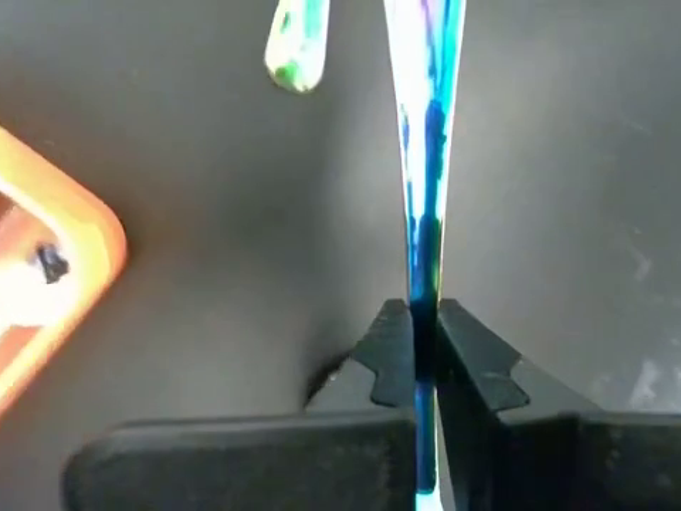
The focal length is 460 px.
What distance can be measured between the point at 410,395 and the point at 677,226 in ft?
0.66

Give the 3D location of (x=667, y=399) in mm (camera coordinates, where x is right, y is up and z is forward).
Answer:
(159, -70, 211)

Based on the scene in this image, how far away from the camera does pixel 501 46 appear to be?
181mm

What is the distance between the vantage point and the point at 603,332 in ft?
0.66

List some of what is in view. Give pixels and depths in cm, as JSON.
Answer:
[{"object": "teal handle", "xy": [422, 171], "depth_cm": 8.7}]

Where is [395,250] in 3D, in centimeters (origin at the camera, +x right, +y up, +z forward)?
(2.2, 0.2, 18.6)

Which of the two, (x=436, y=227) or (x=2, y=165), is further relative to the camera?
(x=2, y=165)

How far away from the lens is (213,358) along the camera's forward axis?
0.597ft

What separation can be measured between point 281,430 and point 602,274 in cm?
20.3

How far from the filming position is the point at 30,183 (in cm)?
14.7

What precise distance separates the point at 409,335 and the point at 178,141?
12.5cm

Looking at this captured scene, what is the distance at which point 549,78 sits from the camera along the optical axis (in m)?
0.18

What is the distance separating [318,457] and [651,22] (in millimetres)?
234

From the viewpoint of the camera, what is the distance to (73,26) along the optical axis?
16.2cm

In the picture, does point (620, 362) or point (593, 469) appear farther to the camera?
point (620, 362)

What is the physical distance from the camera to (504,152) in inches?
7.33

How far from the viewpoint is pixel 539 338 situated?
19.9cm

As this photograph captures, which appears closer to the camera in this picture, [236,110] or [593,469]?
[593,469]
